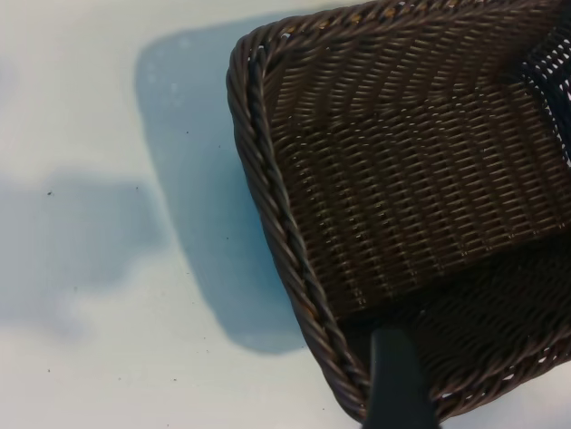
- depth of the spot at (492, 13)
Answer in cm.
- It's 29cm away.
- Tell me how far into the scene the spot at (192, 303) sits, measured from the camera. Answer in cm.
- Estimated at 29cm.
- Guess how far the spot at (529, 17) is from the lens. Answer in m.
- I'd say 0.31m.
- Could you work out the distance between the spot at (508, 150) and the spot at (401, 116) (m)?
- approx 0.10m
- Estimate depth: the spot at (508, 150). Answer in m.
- Close to 0.37m.
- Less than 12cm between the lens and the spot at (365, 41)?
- No
